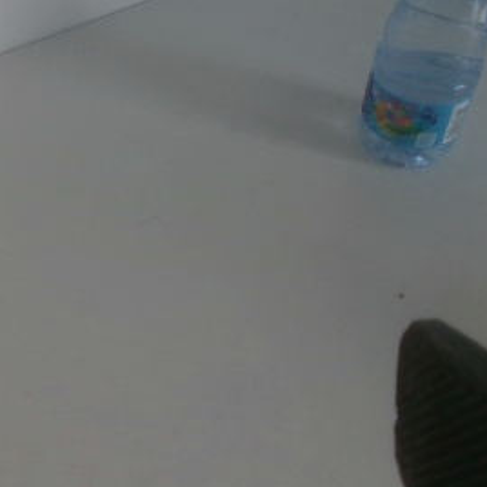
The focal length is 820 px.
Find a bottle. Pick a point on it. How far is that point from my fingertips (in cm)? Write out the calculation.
Where the fingertips would meet: at (163, 382), depth ≈ 11.9 cm
Bottle: at (433, 42), depth ≈ 48.8 cm
Forward = object depth − fingertip depth = 48.8 − 11.9 = 36.9 cm
Right of the fingertips ≈ 17.1 cm
Down from the fingertips ≈ -11.2 cm
Distance = √(forward² + right² + down²) = √(36.9² + 17.1² + (-11.2)²) = 42.2 cm
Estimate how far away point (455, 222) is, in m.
0.527
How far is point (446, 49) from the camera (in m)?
0.487
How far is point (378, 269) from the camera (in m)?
0.501
